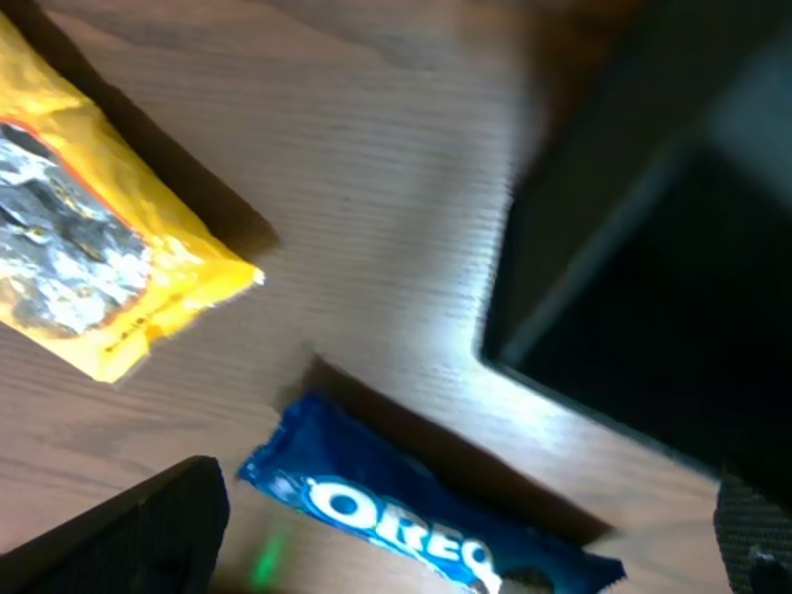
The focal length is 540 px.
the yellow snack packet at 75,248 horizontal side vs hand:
Left
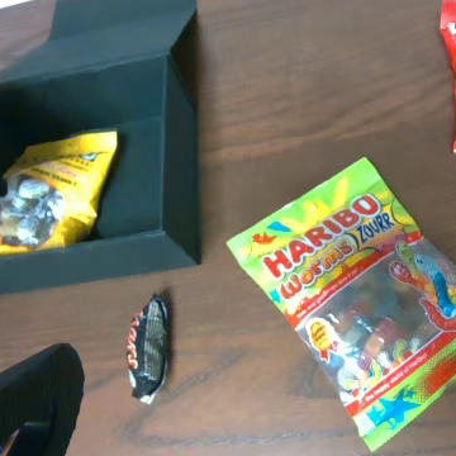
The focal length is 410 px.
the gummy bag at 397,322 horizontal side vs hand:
Right
